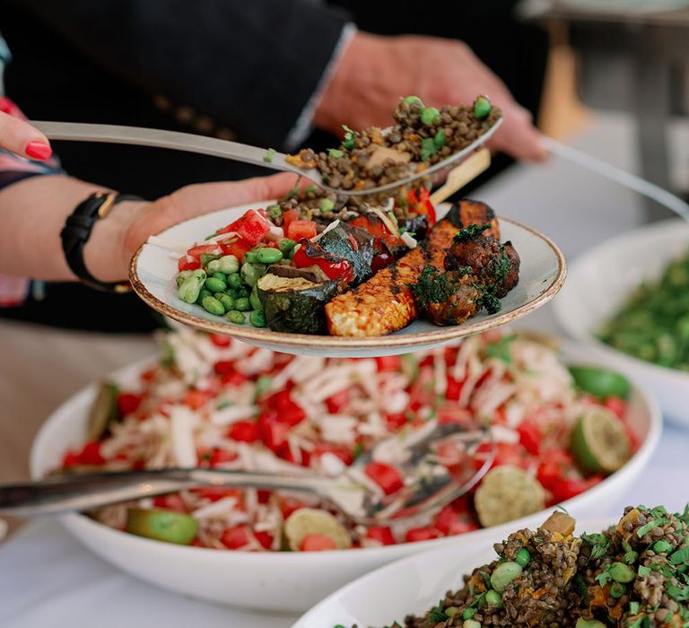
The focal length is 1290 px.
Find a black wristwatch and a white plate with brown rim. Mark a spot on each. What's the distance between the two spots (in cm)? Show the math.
Black wristwatch: pixel (82, 235), depth ≈ 87.9 cm
White plate with brown rim: pixel (402, 341), depth ≈ 67.0 cm
Difference in the image plane ≈ 21.8 cm
Depth difference = 87.9 - 67.0 = 20.9 cm
Straight-line distance = √(difference in the image plane² + depth difference²) = √(21.8² + 20.9²) = 30.2 cm
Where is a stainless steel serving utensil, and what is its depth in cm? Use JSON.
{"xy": [225, 150], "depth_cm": 73.4}
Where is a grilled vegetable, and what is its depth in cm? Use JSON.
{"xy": [295, 301], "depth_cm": 68.6}
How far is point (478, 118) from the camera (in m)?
0.75
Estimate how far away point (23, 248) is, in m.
0.94
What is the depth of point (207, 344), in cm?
105.3
